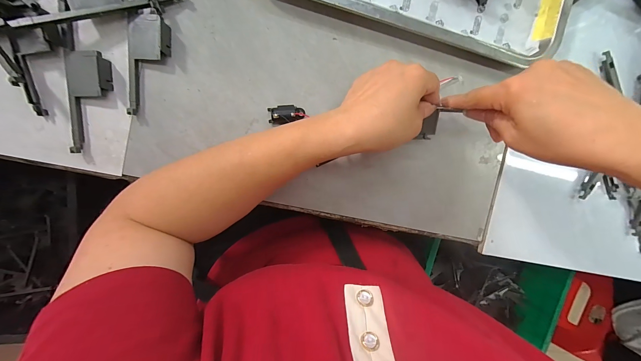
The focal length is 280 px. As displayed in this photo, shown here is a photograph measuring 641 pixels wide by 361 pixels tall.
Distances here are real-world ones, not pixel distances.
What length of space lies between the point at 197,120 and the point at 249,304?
18.2 centimetres

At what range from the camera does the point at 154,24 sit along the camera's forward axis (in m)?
0.256

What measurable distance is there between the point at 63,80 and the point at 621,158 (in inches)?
17.50

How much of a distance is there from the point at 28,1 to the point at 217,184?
225 millimetres

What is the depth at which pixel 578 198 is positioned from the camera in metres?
0.351

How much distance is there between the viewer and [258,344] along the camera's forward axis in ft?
0.582

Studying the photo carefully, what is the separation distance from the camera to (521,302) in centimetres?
80.0

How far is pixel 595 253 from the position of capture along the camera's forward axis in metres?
0.366

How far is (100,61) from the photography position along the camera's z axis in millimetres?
252

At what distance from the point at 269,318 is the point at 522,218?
327 millimetres

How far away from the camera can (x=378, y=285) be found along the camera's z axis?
23.6 centimetres

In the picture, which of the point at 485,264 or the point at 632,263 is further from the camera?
the point at 485,264

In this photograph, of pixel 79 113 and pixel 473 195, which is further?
pixel 473 195

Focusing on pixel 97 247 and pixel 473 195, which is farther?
pixel 473 195

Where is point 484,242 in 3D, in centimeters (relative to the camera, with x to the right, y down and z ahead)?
(20.0, 7.6, 33.8)

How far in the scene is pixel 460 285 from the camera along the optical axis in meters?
0.772

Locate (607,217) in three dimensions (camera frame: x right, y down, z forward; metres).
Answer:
(0.376, 0.048, 0.365)

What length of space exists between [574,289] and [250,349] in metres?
1.176

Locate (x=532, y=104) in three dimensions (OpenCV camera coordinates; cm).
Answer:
(15.2, -5.4, 19.9)

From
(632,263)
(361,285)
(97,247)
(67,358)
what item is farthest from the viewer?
(632,263)

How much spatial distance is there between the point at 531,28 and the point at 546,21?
0.014 meters

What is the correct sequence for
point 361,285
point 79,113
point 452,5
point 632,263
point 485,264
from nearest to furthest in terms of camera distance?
point 361,285, point 79,113, point 452,5, point 632,263, point 485,264

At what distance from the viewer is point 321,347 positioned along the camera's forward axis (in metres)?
0.185
